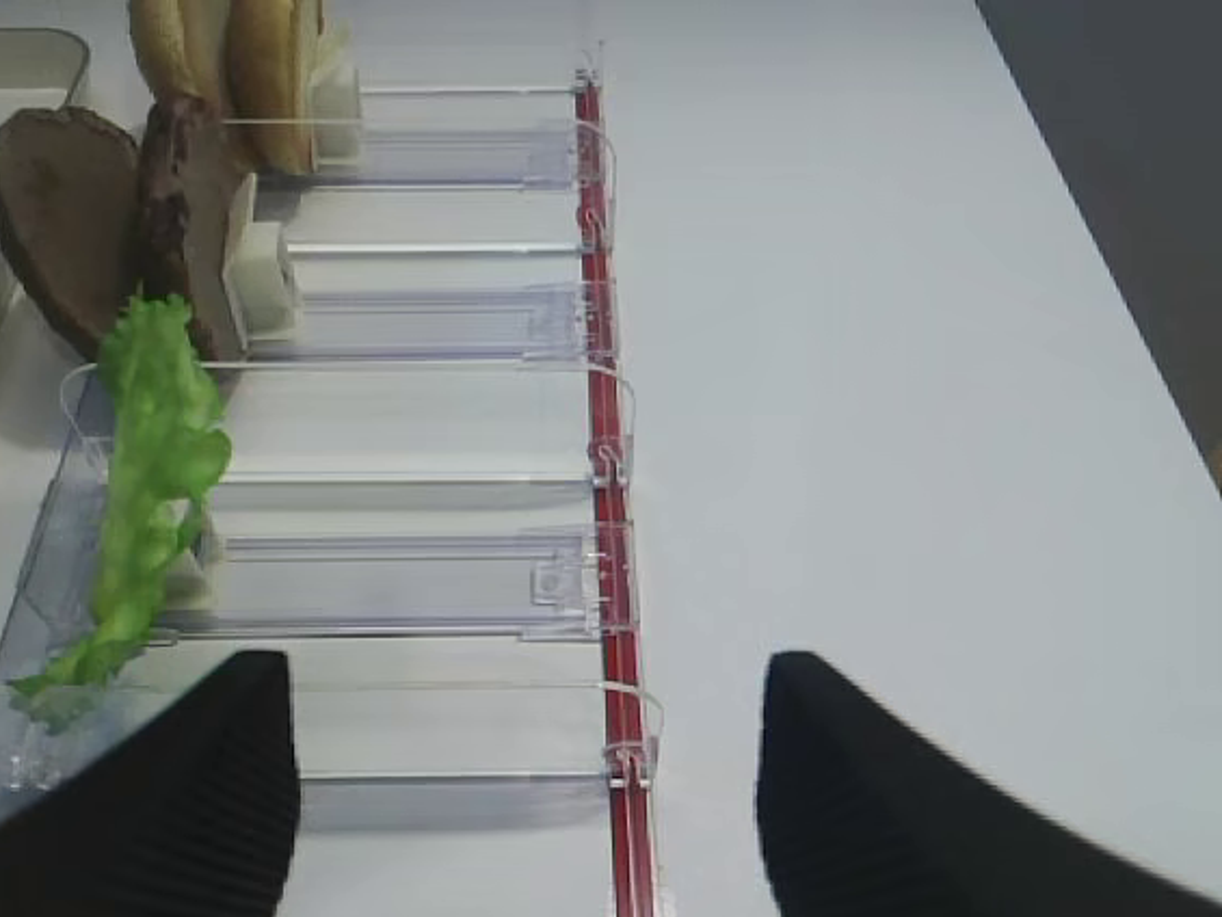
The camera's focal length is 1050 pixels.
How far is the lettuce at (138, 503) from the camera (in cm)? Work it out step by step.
Physical span ~ 9.2 cm
Endpoints: (91, 684), (189, 310)
Span in the image = sqrt((189 - 91)**2 + (684 - 310)**2) = 387 px
Depth = focal length * physical span / span in the image = 1050 * 9.2 / 387 = 25.0 cm
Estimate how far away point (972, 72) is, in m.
0.508
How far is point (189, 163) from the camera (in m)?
0.324
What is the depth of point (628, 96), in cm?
49.6
